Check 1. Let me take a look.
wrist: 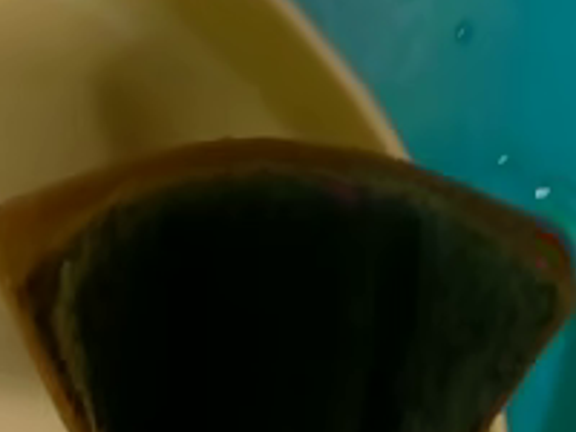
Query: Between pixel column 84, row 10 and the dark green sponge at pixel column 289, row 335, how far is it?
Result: 5.2 cm.
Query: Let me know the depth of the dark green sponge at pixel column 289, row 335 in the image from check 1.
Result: 8.2 cm.
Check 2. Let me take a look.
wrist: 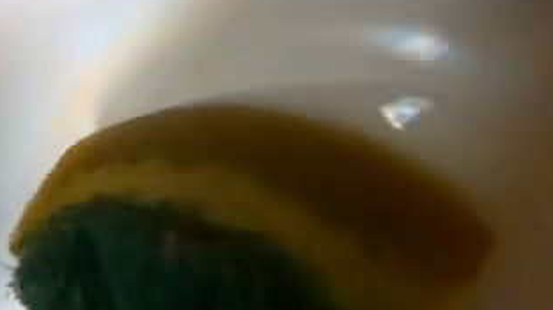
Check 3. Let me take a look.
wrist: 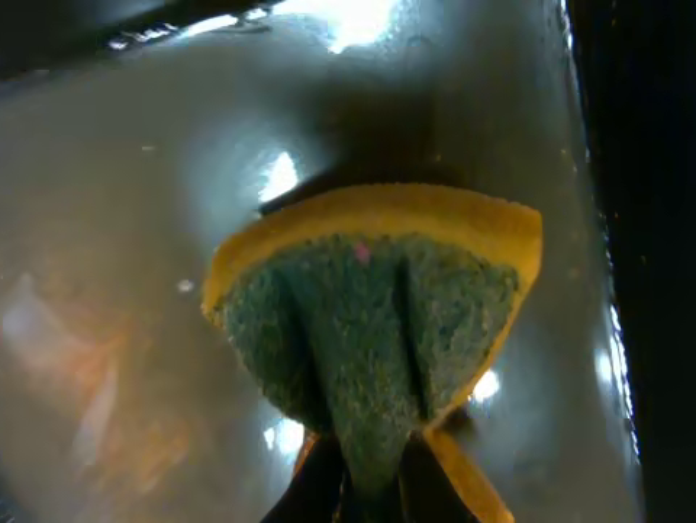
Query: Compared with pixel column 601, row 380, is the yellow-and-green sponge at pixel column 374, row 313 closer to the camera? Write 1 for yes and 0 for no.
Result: 1
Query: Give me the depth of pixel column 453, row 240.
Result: 7.7 cm.
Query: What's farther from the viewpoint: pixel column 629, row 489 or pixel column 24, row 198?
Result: Pixel column 629, row 489.
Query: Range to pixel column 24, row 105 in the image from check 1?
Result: 11.3 cm.
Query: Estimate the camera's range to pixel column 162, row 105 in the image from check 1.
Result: 11.4 cm.
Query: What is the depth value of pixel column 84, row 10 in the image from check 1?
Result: 11.2 cm.
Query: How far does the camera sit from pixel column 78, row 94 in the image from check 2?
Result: 9.0 cm.
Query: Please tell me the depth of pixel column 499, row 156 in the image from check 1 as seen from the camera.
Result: 12.6 cm.
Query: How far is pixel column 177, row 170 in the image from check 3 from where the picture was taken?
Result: 11.1 cm.
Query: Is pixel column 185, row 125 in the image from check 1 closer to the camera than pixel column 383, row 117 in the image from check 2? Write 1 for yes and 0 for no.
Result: 0
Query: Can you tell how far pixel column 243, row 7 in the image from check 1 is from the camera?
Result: 11.1 cm.
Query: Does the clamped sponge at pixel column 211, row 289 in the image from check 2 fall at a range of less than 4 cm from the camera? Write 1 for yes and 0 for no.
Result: 0
